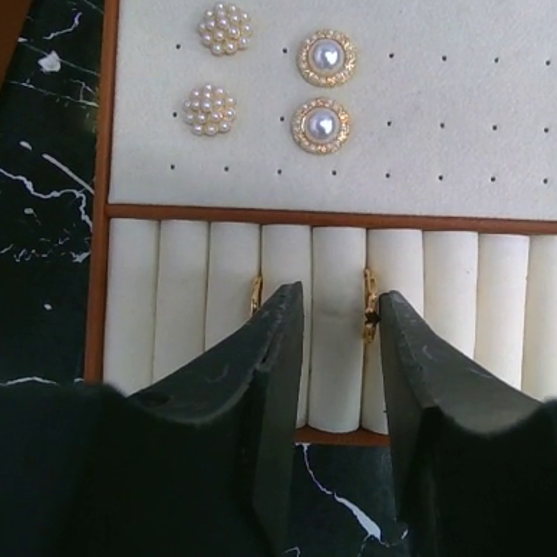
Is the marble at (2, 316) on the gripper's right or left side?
left
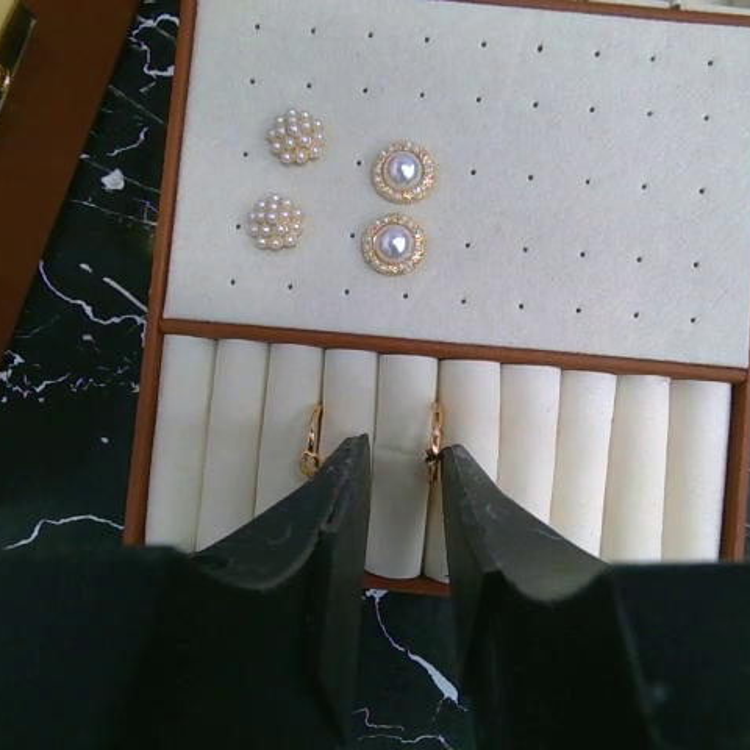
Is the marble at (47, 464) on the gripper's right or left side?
left
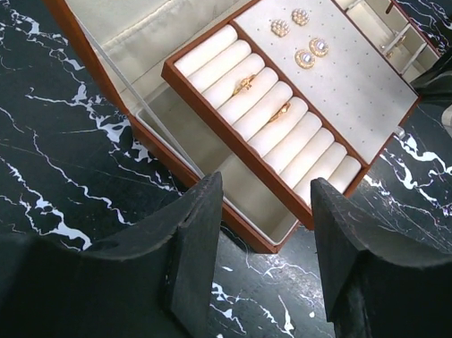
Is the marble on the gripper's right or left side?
left
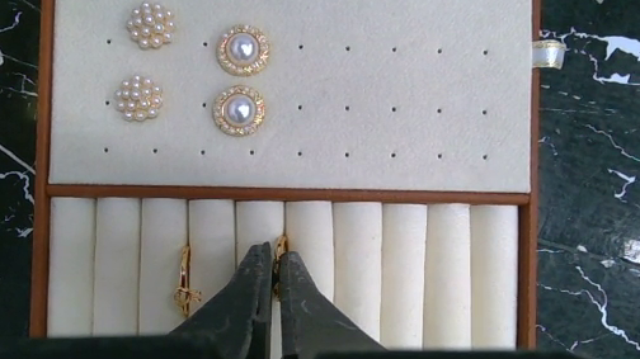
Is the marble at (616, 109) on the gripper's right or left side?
right
